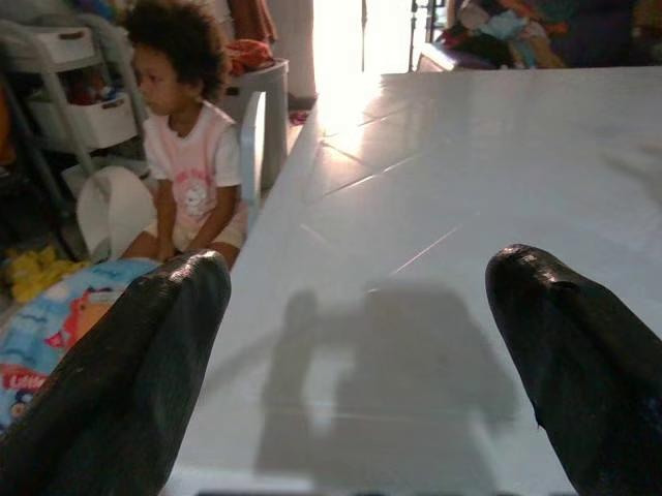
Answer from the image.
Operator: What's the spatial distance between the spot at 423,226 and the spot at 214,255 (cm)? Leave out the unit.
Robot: 23.6
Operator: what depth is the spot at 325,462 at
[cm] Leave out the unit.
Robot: 16.4
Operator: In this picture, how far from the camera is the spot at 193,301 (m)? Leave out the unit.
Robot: 0.082
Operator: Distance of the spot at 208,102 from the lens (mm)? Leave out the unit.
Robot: 968
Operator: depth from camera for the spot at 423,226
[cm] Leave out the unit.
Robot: 31.5
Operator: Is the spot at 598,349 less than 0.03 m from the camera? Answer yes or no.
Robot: no
